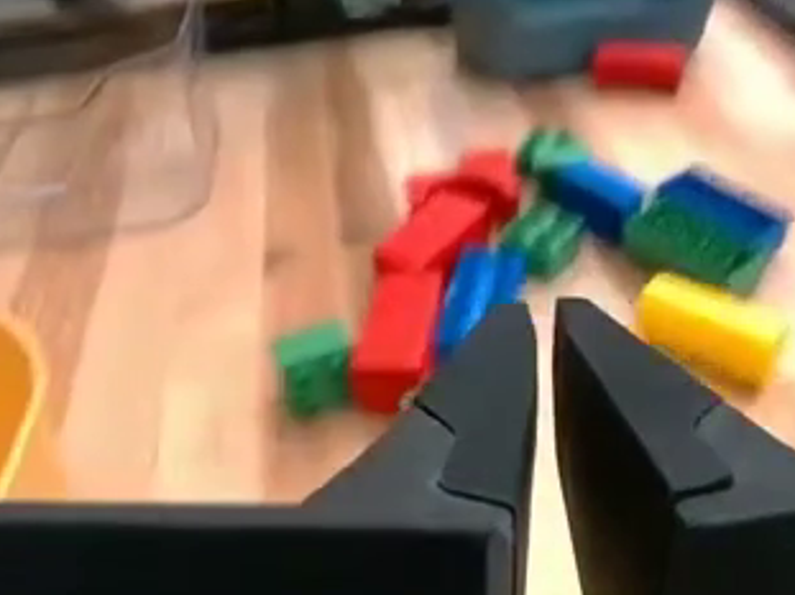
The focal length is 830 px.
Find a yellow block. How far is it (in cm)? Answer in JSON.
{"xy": [714, 330], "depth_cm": 35.7}
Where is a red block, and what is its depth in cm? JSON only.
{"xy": [389, 361], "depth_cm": 34.7}
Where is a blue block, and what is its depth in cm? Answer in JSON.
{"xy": [589, 190], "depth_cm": 44.2}
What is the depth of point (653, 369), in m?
0.083
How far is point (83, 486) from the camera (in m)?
0.339
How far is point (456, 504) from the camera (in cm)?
5.9
